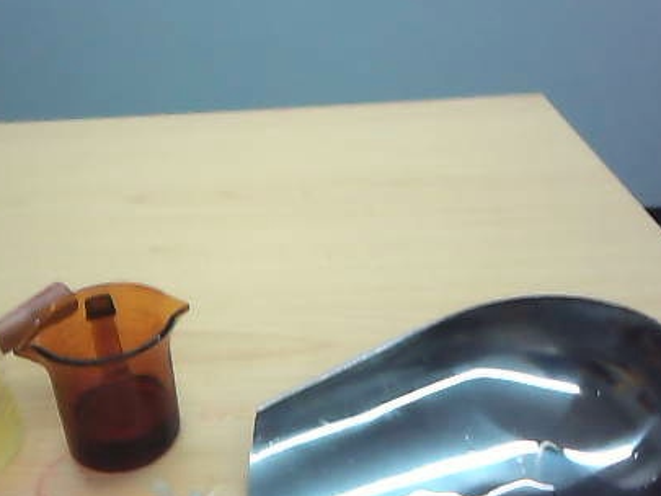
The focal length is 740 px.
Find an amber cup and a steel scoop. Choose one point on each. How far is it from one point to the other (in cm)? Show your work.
Amber cup: pixel (111, 376), depth ≈ 29.4 cm
Steel scoop: pixel (503, 442), depth ≈ 28.7 cm
Gap across the image ≈ 15.4 cm
Depth gap = 29.4 − 28.7 = 0.7 cm
Distance = √(gap across the image² + depth gap²) = √(15.4² + 0.7²) = 15.4 cm
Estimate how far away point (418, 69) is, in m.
1.725
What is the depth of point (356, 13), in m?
1.655
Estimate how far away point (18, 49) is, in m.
1.715
